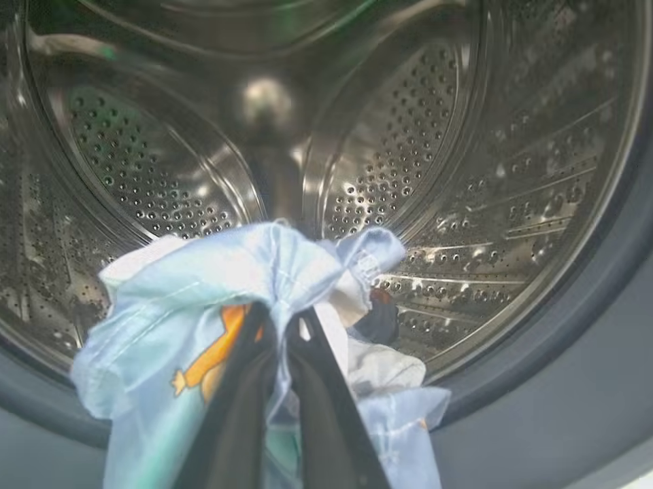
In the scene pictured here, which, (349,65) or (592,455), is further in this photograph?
(349,65)

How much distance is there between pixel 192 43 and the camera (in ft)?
1.087

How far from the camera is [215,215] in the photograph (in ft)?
1.378

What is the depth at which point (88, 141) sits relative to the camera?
357mm

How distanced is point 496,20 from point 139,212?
0.449 meters

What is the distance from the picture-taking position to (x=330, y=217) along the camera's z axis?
17.76 inches

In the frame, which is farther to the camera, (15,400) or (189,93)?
(189,93)

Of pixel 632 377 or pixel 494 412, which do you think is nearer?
pixel 632 377

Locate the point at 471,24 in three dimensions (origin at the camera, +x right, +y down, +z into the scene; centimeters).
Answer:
(14.8, -22.4, 35.3)

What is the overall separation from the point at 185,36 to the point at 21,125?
0.188m

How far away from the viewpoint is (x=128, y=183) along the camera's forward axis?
38.7cm

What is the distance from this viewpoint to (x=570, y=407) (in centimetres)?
15.4

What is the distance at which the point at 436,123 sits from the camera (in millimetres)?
415

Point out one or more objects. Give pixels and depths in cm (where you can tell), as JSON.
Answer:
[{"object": "clothes", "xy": [196, 319]}, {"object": "steel drum", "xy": [277, 136], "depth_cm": 39.2}]

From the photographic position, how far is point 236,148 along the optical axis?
39.0 centimetres

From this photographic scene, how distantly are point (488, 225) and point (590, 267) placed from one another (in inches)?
9.13

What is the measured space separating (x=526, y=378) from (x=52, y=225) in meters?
0.417

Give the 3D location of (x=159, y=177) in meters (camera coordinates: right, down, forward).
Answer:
(-0.204, -0.083, 0.390)
